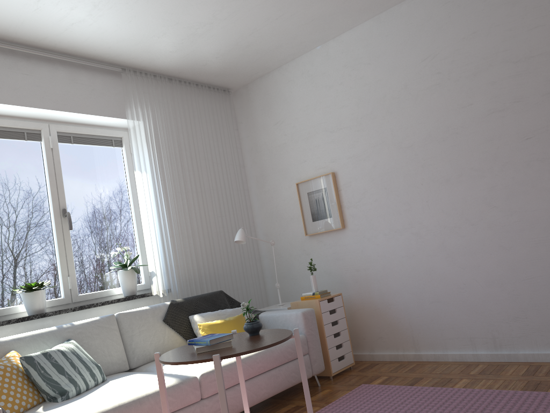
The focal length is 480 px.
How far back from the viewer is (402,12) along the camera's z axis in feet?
12.8

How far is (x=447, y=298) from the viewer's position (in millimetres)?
3754

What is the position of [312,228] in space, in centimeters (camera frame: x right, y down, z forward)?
(36, 13, 453)

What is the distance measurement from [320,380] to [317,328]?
0.47 metres

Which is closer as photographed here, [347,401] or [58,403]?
[58,403]

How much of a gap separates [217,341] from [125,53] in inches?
111

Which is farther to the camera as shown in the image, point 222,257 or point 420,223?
point 222,257

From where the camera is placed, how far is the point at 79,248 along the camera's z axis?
3875 mm

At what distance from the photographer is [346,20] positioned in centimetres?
405

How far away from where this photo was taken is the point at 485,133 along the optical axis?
3.52 meters

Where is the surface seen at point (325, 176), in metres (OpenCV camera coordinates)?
(0.47, -0.35, 4.41)

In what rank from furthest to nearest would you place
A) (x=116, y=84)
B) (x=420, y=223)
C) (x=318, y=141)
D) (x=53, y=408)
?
(x=318, y=141) → (x=116, y=84) → (x=420, y=223) → (x=53, y=408)

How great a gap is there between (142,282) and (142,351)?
3.14ft

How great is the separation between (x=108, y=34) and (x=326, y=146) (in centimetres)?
207

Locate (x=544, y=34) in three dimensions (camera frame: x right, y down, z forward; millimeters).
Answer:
(1833, -1228, 3240)

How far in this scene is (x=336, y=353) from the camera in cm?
390

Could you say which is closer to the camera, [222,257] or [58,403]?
[58,403]

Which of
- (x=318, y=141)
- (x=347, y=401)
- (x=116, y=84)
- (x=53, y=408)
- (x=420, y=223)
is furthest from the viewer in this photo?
(x=318, y=141)

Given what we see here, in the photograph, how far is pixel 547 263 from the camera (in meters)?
3.29

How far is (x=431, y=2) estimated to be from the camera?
374cm

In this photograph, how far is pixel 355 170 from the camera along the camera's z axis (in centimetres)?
425

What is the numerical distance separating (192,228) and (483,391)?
2668 millimetres

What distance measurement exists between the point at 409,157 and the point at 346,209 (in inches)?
29.3
